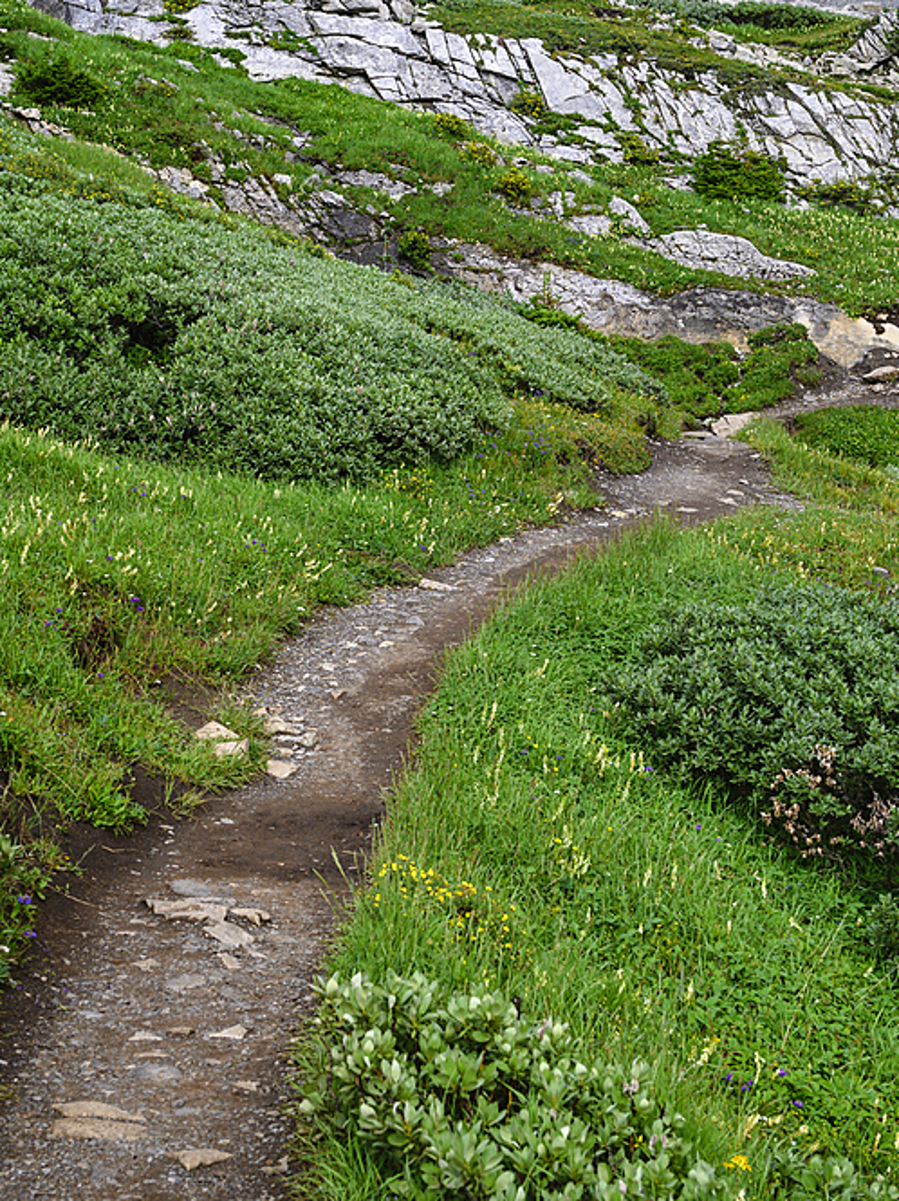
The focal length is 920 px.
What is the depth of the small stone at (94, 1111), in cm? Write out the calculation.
Opposite edges: (55, 1107), (140, 1114)
Actual size ≈ 35.0 cm
Apparent size = √((140 - 55)² + (1114 - 1107)²) = 85 px
Distance from the camera = focal length × actual size / apparent size = 920 × 35.0 / 85 = 378.8 cm
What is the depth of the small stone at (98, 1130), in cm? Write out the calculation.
Opposite edges: (51, 1126), (145, 1131)
Actual size ≈ 37.5 cm
Apparent size = √((145 - 51)² + (1131 - 1126)²) = 94 px
Distance from the camera = focal length × actual size / apparent size = 920 × 37.5 / 94 = 367.0 cm
